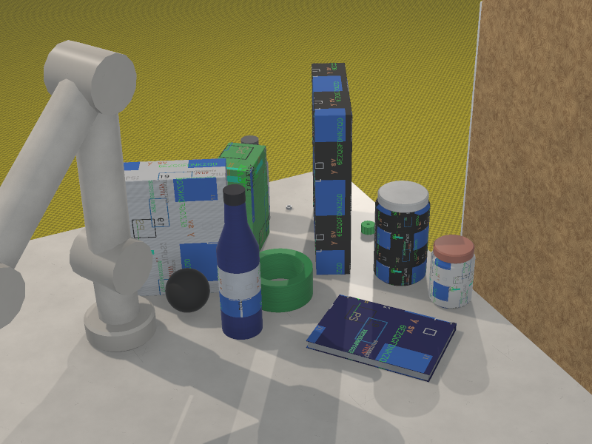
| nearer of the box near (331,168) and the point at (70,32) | the box near (331,168) |
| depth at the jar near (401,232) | 138 centimetres |
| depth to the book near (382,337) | 131 centimetres |
